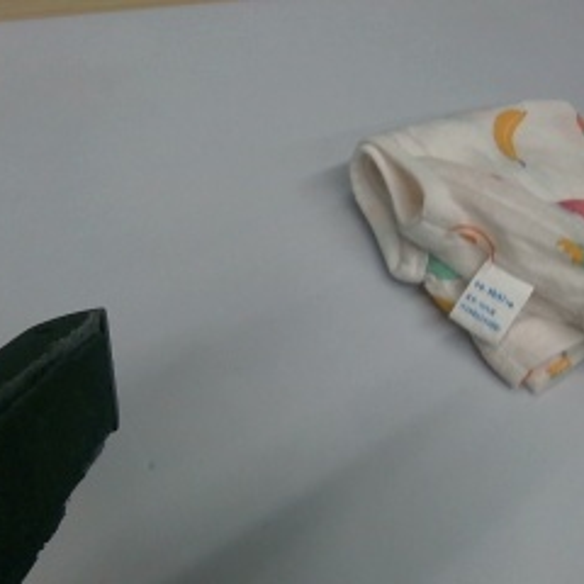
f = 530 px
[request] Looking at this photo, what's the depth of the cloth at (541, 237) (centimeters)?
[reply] 19.6 cm from the camera.
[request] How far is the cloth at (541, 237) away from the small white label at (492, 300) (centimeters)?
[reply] That's roughly 3.0 cm.
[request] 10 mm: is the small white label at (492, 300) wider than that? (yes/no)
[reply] yes
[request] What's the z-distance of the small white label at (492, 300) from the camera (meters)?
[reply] Around 0.196 m.
